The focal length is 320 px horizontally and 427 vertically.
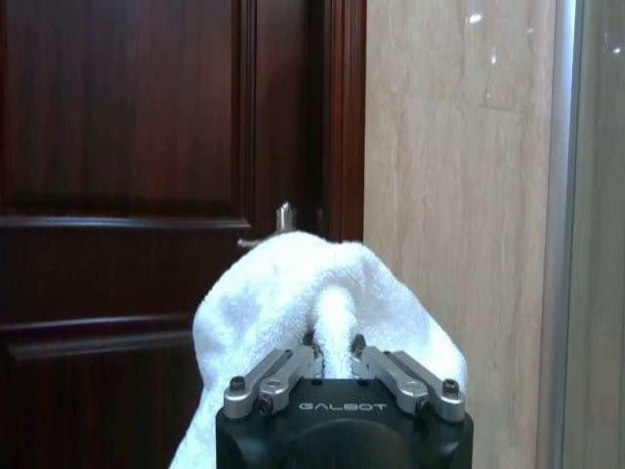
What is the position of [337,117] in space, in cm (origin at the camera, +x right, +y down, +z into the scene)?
(3.6, -16.4, 59.4)

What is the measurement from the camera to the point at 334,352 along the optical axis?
7.05 inches

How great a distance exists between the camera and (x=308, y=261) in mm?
211

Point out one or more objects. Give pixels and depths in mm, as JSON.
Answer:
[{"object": "towel", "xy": [323, 298], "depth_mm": 200}]

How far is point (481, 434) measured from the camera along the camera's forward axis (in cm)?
74.0

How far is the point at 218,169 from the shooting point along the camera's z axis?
0.644 metres

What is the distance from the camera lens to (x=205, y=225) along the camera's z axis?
0.639 metres

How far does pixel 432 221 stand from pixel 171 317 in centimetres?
55.3

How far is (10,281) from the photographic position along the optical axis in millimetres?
550

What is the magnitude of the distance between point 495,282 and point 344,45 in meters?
0.522

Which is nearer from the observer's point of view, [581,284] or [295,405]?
[295,405]

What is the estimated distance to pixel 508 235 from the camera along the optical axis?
0.747 m

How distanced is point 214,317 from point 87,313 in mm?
491

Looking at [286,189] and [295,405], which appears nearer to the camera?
[295,405]

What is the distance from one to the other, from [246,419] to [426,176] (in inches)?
24.42

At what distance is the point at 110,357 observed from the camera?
60.1cm

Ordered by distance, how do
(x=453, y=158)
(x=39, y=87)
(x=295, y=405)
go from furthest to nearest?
(x=453, y=158) → (x=39, y=87) → (x=295, y=405)

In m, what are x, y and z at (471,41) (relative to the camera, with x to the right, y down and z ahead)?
(0.333, -0.317, 0.695)
